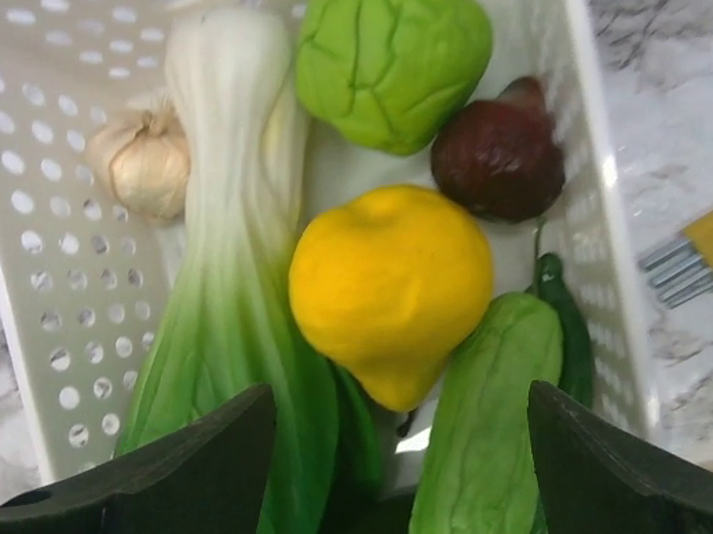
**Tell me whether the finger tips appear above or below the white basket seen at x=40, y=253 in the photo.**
Below

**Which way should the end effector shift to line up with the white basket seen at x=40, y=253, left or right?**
Left

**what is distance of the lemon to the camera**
About 17.1 cm

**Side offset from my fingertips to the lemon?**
Left 0.5 cm

